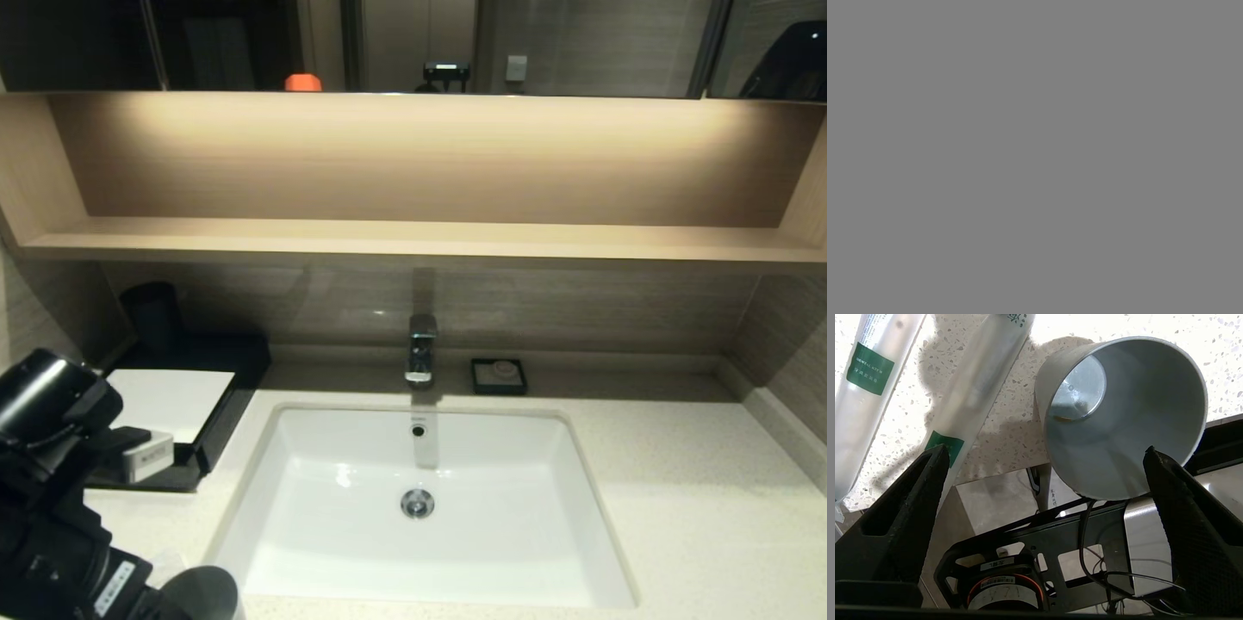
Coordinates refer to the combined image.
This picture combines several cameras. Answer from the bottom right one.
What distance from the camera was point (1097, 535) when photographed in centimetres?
32.5

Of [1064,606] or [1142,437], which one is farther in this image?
[1064,606]

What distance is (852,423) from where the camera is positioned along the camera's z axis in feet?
0.67

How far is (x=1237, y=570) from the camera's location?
0.238 feet

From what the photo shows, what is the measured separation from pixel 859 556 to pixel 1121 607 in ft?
1.29

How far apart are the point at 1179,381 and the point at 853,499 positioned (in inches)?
10.79

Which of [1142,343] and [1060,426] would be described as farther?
[1060,426]

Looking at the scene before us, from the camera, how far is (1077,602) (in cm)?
37.4

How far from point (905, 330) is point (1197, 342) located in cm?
23.1

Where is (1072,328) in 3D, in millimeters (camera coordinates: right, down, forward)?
(25, -107, 214)

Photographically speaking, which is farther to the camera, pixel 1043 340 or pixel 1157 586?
pixel 1157 586

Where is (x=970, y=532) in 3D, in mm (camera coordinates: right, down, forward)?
(-360, 341, 1414)

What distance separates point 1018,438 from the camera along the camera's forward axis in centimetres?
24.4

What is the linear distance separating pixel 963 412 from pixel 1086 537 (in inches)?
8.02

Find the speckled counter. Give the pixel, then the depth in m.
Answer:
(1016, 437), 0.243 m

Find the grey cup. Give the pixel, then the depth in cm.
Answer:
(1122, 416), 20.5 cm

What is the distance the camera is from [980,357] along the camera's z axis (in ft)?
0.65

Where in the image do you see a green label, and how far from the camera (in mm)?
(870, 369), 190 mm

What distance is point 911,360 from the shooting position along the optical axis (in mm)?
205

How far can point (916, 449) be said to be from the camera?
0.23 meters
